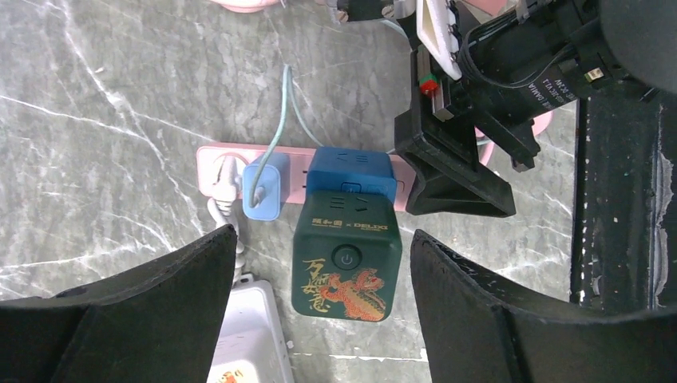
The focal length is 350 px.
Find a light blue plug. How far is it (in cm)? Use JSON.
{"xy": [274, 181], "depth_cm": 24.9}
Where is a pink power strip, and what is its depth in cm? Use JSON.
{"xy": [212, 152], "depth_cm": 29.1}
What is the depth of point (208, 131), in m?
0.322
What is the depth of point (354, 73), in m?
0.320
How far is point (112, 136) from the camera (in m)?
0.323
